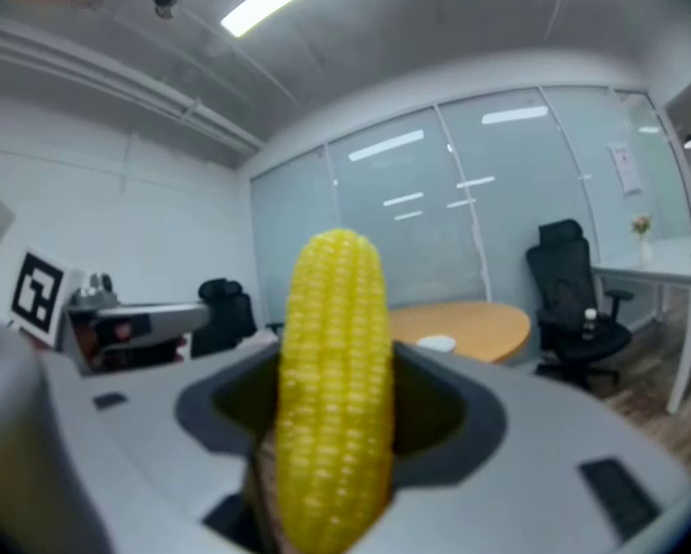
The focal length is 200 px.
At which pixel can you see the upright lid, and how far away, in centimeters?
Not in view.
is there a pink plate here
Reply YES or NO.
NO.
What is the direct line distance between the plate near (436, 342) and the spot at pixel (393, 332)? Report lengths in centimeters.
29
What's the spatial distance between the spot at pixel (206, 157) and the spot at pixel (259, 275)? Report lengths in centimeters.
160
